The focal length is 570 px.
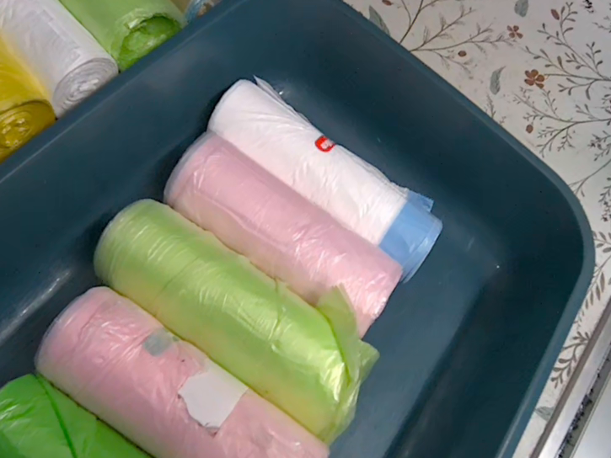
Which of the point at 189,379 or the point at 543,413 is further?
the point at 543,413

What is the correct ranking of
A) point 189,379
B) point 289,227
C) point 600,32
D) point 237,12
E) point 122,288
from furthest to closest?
point 600,32 → point 237,12 → point 289,227 → point 122,288 → point 189,379

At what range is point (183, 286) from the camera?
0.268m

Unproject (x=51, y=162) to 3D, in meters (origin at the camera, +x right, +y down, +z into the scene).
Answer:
(-0.115, -0.027, 0.271)

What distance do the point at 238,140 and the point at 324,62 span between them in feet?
0.281

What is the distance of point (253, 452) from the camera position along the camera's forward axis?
238 millimetres

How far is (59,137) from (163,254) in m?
0.066

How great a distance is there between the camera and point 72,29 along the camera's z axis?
1.107 ft

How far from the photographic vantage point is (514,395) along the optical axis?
0.264m

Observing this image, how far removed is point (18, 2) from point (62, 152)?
0.371 ft

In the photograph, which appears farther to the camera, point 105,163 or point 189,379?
point 105,163

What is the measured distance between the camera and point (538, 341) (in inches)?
11.09

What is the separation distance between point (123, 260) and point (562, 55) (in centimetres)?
40.1

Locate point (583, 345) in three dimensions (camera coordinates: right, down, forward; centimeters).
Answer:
(18.8, 7.4, 36.4)

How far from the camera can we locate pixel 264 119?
1.098 feet

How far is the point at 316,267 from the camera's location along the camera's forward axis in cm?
29.2

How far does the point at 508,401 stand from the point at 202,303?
0.154 m

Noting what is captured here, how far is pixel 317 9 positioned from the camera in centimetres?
34.9

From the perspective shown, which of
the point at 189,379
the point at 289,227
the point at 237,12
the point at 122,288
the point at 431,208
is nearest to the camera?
the point at 189,379

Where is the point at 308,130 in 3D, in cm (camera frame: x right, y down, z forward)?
(0.3, -5.2, 33.9)

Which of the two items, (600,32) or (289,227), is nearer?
(289,227)

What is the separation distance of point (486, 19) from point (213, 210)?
312 millimetres

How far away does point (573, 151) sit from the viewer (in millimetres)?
437
